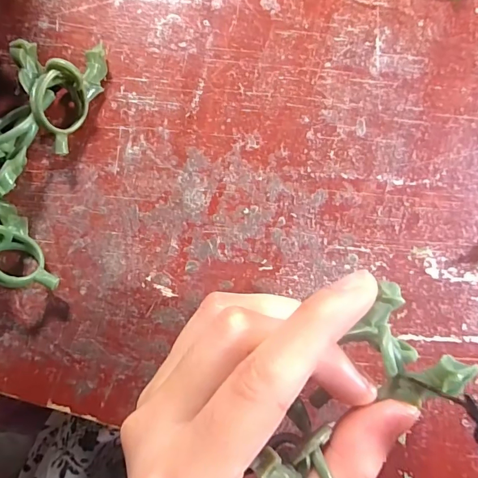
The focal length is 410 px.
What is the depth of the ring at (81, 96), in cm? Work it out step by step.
Edge pixels: (16, 40), (65, 154)
Physical size: about 5.2 cm
Size in the image = sqrt((65 - 16)^2 + (154 - 40)^2) = 124 px
Distance from the camera = focal length * physical size / size in the image = 410 * 5.2 / 124 = 17.2 cm
